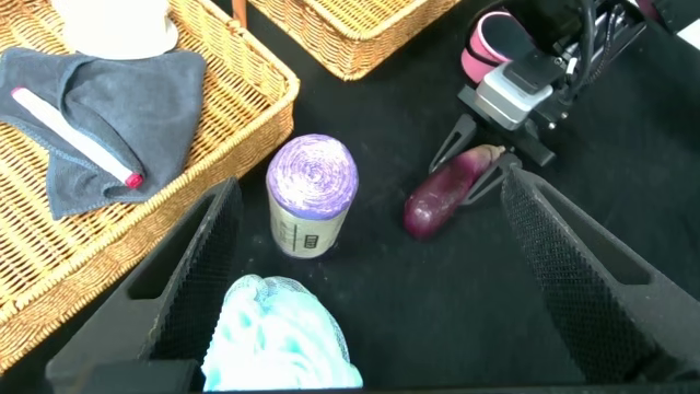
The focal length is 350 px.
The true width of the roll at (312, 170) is six centimetres.
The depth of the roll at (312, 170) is twenty-four centimetres.
